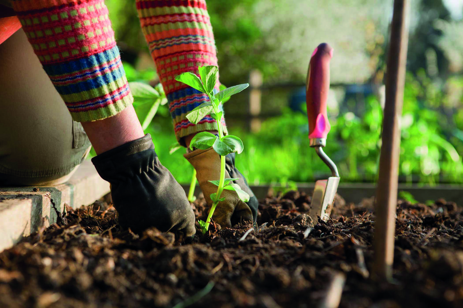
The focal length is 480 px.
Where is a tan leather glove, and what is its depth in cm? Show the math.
Pixel: (231, 200)
Opposite edges: (198, 149), (244, 220)
Size in pixels = sqrt((244 - 198)**2 + (220 - 149)**2) = 85 px
Actual size ~ 12.5 cm
Depth = focal length * actual size / size in pixels = 480 * 12.5 / 85 = 70.6 cm
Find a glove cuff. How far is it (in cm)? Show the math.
Pixel: (125, 158)
Opposite edges: (96, 169), (153, 147)
Size in pixels = sqrt((153 - 96)**2 + (169 - 147)**2) = 61 px
Actual size ~ 7.7 cm
Depth = focal length * actual size / size in pixels = 480 * 7.7 / 61 = 60.6 cm
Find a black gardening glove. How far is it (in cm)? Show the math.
Pixel: (145, 189)
Opposite edges: (110, 149), (188, 239)
Size in pixels = sqrt((188 - 110)**2 + (239 - 149)**2) = 119 px
Actual size ~ 15.0 cm
Depth = focal length * actual size / size in pixels = 480 * 15.0 / 119 = 60.5 cm
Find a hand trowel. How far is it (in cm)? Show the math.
Pixel: (321, 129)
Opposite edges: (318, 46), (323, 220)
Size in pixels = sqrt((323 - 318)**2 + (220 - 46)**2) = 174 px
Actual size ~ 26.3 cm
Depth = focal length * actual size / size in pixels = 480 * 26.3 / 174 = 72.6 cm
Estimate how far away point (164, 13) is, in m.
0.739
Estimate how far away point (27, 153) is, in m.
0.741
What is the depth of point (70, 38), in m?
0.565
